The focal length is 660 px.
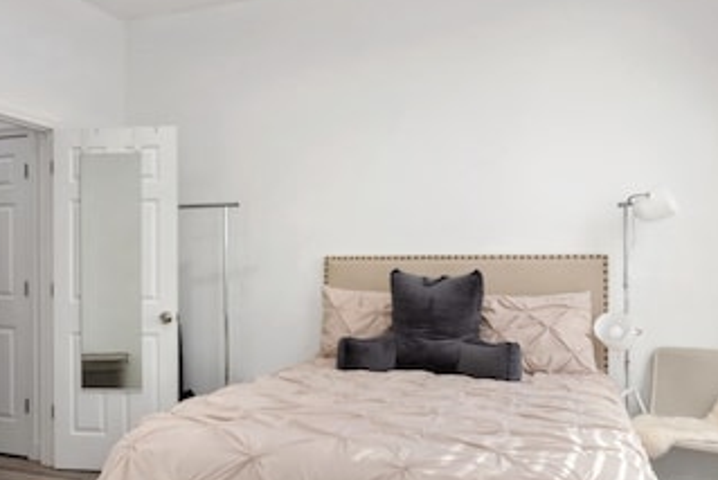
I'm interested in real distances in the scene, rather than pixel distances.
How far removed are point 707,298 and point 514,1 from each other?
1.93 meters

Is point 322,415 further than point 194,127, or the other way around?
point 194,127

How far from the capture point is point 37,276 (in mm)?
4048

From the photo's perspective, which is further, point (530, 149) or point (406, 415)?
point (530, 149)

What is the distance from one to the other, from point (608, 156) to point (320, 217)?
1.69 metres

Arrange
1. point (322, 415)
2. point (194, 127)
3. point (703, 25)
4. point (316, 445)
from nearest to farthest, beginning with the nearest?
point (316, 445), point (322, 415), point (703, 25), point (194, 127)

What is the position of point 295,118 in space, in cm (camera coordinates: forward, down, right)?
(428, -78, -43)

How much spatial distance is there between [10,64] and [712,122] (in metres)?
3.82

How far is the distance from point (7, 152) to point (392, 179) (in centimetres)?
255

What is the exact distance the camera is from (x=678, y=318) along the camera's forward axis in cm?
361

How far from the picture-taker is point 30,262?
411 cm

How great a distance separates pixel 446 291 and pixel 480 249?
59 cm

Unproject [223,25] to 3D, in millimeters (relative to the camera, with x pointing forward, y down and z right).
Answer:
(4448, -1442, -931)

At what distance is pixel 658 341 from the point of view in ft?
11.9

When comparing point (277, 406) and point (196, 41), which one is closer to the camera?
point (277, 406)

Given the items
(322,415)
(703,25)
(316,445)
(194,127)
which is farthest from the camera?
(194,127)

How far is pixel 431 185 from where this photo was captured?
158 inches

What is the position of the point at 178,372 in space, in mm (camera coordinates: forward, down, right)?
(4153, 867, -1182)

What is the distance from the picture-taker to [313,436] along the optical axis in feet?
6.52

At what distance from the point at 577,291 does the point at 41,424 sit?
3.34m

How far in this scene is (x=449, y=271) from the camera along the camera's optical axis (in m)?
3.89

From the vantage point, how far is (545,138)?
3.85 m

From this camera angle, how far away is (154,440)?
2026mm
